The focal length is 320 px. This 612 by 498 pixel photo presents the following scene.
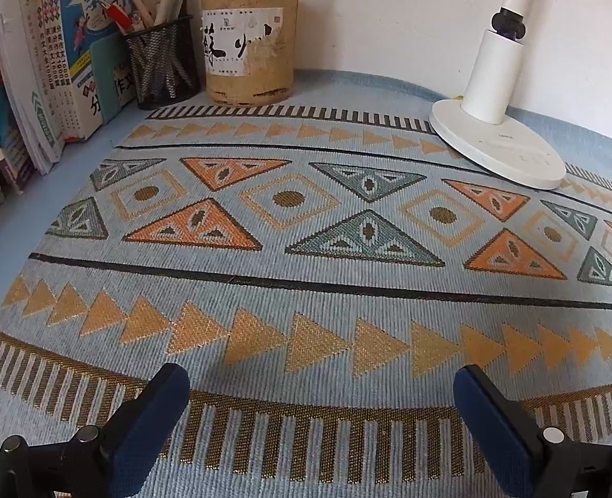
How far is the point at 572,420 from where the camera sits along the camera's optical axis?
0.325 ft

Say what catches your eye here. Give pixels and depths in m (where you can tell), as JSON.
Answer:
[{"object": "bamboo pen holder", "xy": [250, 53], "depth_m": 0.252}, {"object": "mesh pen cup", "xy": [162, 63]}]

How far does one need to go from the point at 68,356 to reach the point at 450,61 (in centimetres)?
44.3

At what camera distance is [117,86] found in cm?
29.1

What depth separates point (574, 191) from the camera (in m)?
0.24

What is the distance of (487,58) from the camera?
0.777 feet

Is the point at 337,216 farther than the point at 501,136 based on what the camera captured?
No

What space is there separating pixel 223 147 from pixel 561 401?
280 millimetres

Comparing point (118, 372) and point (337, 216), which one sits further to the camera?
point (337, 216)

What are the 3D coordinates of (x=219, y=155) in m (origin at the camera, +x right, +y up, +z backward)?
(-0.066, 0.072, -0.230)

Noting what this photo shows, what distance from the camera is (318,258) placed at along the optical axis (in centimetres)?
16.4

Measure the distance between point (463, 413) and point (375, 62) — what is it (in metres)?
0.37

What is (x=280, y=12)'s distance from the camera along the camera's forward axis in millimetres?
233

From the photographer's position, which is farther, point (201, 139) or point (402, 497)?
point (201, 139)

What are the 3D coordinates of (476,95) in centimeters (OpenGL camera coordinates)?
(17.4, 16.5, -27.1)

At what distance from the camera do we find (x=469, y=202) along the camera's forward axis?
8.12 inches

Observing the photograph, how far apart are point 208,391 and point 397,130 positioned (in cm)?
26.2

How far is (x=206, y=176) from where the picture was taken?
212 mm
